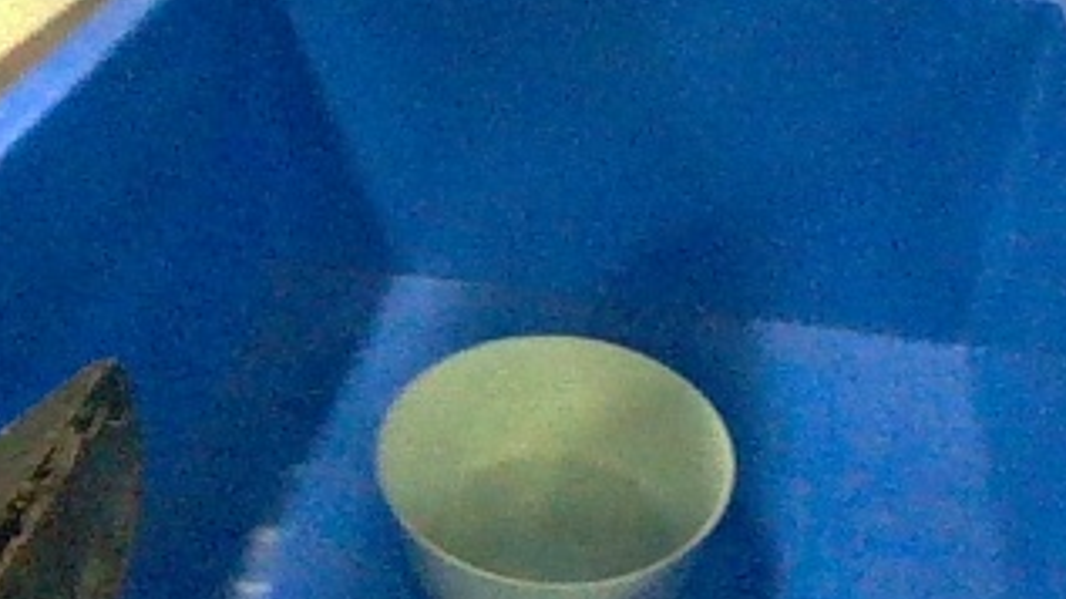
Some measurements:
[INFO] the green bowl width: 11.8 centimeters.
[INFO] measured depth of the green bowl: 49.9 centimeters.
